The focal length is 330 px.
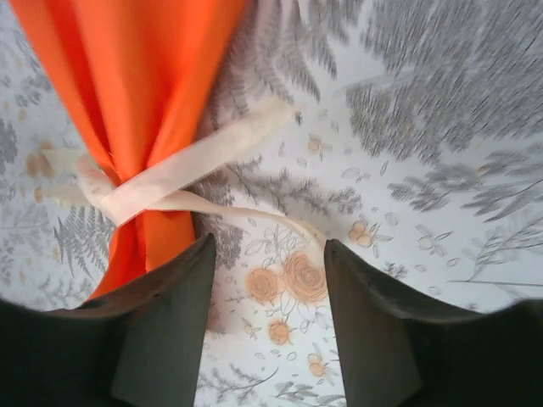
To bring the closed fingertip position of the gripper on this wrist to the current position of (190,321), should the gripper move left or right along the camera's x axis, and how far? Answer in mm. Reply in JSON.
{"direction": "left", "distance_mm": 25}

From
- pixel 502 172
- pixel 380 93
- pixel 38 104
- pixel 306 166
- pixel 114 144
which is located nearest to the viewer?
pixel 502 172

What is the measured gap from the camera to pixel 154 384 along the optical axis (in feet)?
0.25

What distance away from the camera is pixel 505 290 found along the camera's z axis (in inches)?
7.08

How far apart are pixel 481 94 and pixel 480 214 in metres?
0.07

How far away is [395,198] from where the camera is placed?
0.669 feet

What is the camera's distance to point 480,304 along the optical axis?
0.19m

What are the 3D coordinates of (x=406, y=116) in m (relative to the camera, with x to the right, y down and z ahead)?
(0.078, -0.050, 0.195)

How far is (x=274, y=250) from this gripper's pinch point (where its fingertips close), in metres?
0.11

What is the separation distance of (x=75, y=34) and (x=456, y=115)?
287 millimetres

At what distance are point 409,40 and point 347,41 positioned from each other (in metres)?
0.04

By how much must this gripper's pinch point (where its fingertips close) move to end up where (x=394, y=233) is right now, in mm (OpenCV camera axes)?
(77, 0, 58)

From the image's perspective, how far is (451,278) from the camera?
19.3cm

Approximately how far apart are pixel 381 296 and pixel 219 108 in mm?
219

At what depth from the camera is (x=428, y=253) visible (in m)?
0.20

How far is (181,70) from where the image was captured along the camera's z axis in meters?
0.23

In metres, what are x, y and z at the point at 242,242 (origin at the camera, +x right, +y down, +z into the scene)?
(-0.025, 0.032, 0.269)

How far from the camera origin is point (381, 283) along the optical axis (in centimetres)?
9.2

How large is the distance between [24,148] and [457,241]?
51.2 centimetres

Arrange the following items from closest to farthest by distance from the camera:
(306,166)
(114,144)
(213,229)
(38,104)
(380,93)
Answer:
(380,93)
(306,166)
(114,144)
(213,229)
(38,104)

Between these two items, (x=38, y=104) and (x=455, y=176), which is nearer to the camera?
(x=455, y=176)

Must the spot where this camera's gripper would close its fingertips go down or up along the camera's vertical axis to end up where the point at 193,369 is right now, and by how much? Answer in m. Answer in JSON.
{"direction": "down", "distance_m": 0.037}

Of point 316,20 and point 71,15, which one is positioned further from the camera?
point 71,15

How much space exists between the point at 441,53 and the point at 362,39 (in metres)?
0.05

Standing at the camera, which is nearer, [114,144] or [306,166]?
[306,166]

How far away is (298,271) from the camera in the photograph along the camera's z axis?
24.5cm

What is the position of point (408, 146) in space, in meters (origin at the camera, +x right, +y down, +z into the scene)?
(0.080, -0.033, 0.197)
